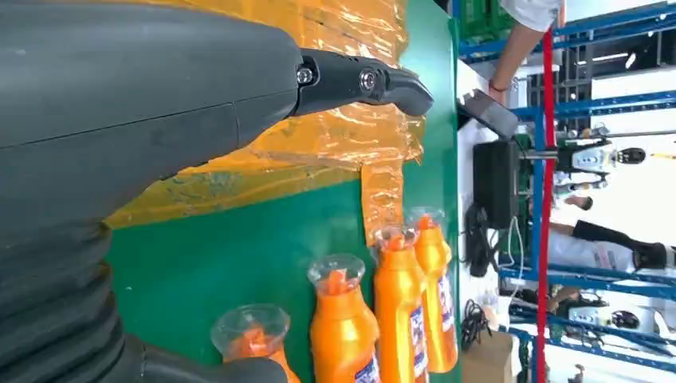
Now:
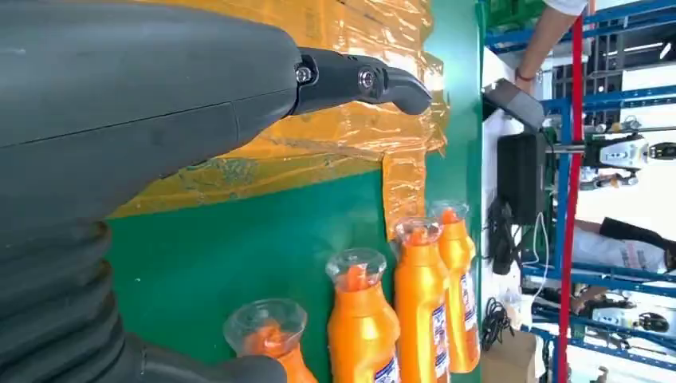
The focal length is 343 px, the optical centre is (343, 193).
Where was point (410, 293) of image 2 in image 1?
[389, 296]
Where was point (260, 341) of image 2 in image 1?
[246, 344]
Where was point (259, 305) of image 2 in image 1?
[244, 310]
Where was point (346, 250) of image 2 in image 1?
[327, 256]
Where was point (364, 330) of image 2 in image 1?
[345, 332]
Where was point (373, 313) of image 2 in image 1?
[353, 315]
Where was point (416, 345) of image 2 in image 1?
[395, 346]
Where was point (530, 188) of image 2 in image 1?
[504, 194]
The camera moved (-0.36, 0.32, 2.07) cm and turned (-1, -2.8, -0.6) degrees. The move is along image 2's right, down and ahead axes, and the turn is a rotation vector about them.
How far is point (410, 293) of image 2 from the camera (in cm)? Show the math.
Match in image 1: (389, 296)
Lens distortion: small
With the camera's turn undone = (389, 296) rotated by (1, 2.8, 0.6) degrees = (405, 291)
Shift in x = 405 - 410 = -5 px, too small to triangulate
Depth ~ 43.9 cm
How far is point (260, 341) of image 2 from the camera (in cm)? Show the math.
Match in image 1: (246, 344)
Lens distortion: small
With the camera's turn undone = (246, 344) rotated by (1, 2.8, 0.6) degrees = (263, 334)
Shift in y = 334 - 341 = -7 px, too small to triangulate
Depth ~ 24.6 cm
